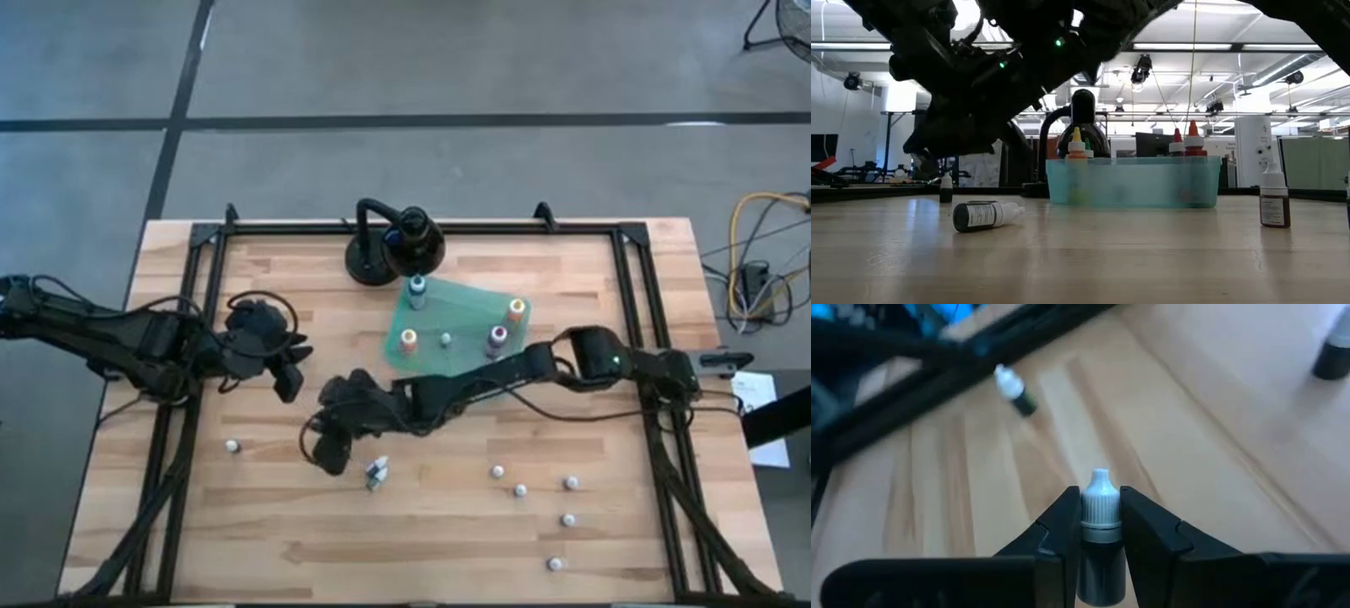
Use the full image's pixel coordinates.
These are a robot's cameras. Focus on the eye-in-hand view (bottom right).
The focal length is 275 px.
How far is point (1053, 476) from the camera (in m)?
0.203
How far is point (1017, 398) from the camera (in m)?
0.233
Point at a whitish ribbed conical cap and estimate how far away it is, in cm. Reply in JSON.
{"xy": [1099, 507], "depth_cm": 9.3}
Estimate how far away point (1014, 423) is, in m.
0.251
